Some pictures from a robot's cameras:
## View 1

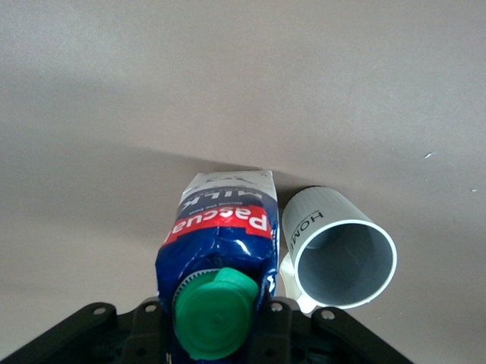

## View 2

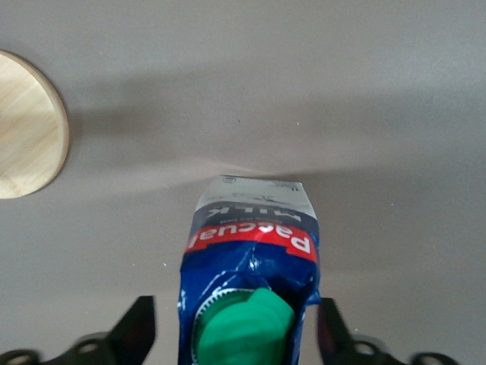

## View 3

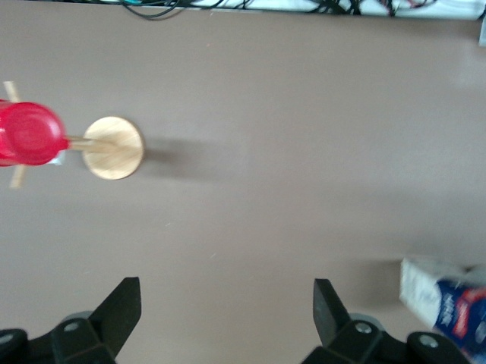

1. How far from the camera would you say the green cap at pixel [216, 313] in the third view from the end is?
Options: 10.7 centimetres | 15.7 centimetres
10.7 centimetres
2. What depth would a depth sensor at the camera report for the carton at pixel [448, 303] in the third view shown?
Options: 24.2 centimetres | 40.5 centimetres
40.5 centimetres
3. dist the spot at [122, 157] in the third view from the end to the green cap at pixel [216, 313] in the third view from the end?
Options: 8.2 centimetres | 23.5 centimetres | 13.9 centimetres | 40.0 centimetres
23.5 centimetres
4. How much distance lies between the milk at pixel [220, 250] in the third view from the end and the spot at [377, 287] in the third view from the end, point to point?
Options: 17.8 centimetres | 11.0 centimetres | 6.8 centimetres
17.8 centimetres
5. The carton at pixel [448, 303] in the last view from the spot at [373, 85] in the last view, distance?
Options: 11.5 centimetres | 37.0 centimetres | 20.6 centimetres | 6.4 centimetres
37.0 centimetres
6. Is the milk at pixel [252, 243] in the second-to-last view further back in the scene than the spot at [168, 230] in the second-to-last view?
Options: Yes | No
No
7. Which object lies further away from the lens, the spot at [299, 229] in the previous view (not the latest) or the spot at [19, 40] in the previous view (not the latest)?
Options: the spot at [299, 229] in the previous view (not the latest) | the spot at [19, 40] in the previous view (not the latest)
the spot at [19, 40] in the previous view (not the latest)
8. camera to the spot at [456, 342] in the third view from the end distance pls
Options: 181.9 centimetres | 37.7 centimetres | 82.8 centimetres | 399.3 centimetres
37.7 centimetres
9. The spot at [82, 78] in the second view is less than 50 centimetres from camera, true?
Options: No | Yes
Yes
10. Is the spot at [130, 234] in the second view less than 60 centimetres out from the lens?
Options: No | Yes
Yes
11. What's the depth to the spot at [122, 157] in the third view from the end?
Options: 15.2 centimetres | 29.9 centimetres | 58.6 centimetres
29.9 centimetres
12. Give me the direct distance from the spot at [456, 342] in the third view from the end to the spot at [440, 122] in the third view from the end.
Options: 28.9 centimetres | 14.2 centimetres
28.9 centimetres
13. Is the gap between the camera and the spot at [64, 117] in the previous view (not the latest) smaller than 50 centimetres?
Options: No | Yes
Yes
